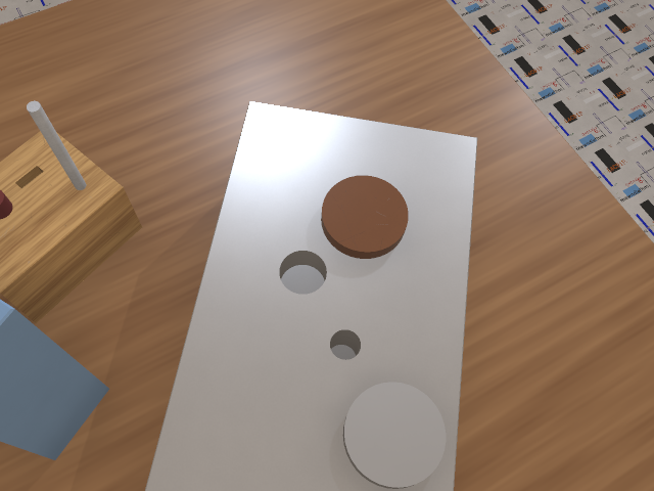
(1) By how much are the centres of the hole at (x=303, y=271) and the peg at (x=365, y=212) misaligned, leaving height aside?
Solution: 4.1 centimetres
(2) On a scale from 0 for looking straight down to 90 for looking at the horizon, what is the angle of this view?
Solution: 26 deg
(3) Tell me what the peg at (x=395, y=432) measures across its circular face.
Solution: 4.3 centimetres
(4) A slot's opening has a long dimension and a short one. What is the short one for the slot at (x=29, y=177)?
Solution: 0.6 centimetres
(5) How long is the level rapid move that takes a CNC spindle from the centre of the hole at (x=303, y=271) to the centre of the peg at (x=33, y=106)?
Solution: 13.2 centimetres
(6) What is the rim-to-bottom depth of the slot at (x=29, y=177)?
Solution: 0.7 centimetres
